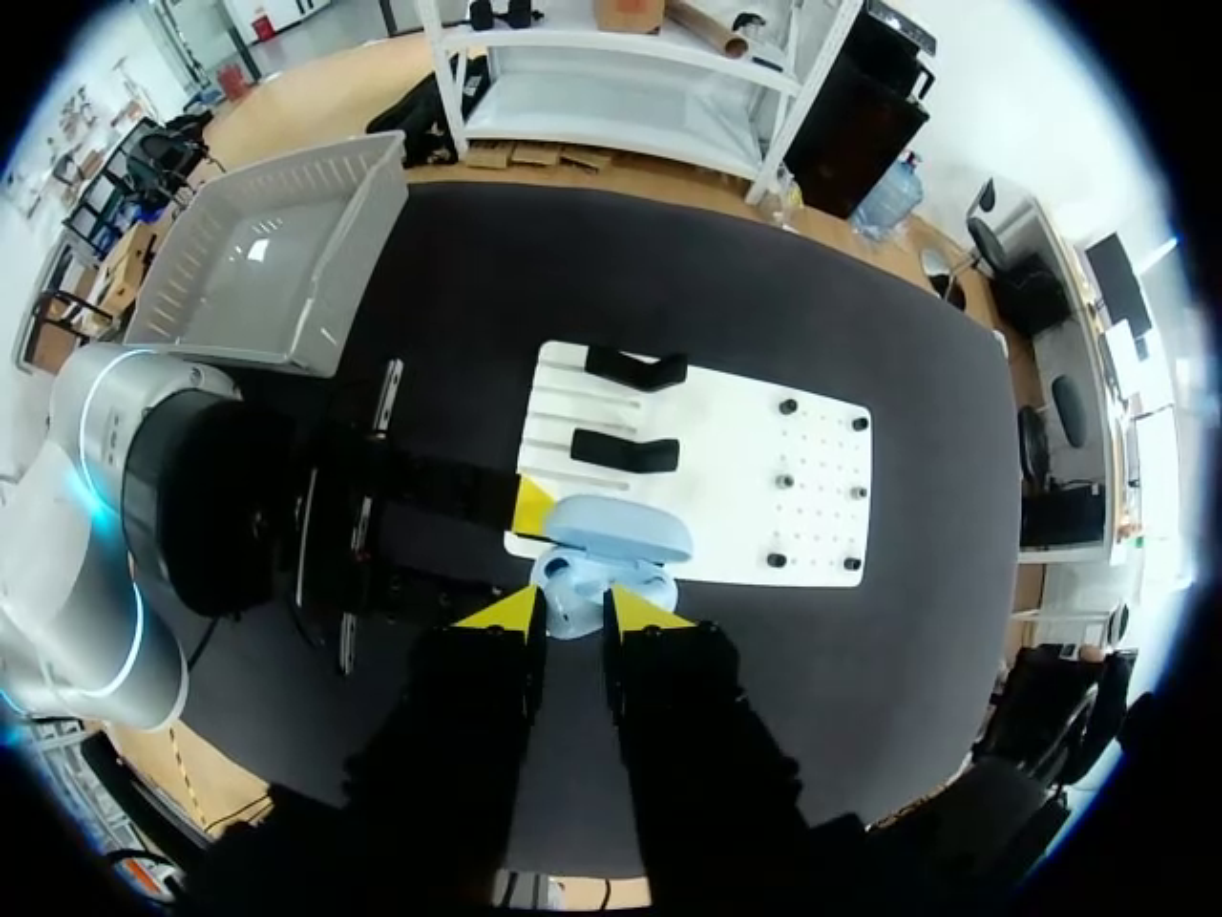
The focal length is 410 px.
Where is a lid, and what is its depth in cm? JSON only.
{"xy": [621, 530], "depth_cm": 11.9}
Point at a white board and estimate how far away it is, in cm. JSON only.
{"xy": [736, 438], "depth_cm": 29.2}
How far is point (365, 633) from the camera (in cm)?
25.1
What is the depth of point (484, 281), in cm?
31.2
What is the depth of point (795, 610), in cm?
27.4
